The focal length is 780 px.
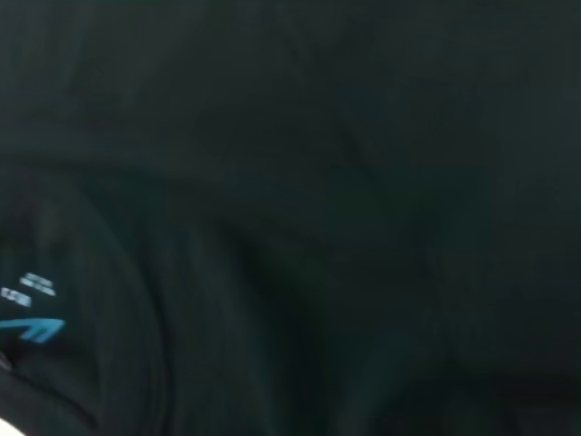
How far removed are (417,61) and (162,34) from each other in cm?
10.0

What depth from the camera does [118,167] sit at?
0.282m

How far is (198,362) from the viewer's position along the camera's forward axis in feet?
0.842

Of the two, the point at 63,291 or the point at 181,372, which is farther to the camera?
the point at 63,291

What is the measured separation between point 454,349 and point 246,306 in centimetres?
7.1

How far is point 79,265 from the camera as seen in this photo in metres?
0.295

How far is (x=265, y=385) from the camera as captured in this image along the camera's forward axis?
24.0cm

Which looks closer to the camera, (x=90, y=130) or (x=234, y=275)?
(x=234, y=275)

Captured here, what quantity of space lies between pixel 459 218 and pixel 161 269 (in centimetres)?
11.1

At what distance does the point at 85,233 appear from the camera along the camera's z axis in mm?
291

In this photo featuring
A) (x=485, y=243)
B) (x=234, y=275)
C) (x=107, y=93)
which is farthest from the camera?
(x=107, y=93)

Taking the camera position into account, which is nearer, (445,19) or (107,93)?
(445,19)

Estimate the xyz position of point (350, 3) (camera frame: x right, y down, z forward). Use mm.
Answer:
(17, -62, 227)

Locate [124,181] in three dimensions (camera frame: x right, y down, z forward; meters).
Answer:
(-0.059, -0.013, 0.281)

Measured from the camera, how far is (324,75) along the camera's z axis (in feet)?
0.761

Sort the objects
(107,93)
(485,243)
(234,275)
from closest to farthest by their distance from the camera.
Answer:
(485,243) < (234,275) < (107,93)

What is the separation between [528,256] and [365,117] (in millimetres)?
62

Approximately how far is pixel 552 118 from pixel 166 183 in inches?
5.23

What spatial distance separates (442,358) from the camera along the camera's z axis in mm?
207

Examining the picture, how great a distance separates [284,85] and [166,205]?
61 mm

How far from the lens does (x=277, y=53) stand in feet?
0.797

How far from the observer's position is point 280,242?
23.9 cm

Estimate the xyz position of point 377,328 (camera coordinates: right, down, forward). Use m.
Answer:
(0.024, 0.031, 0.218)
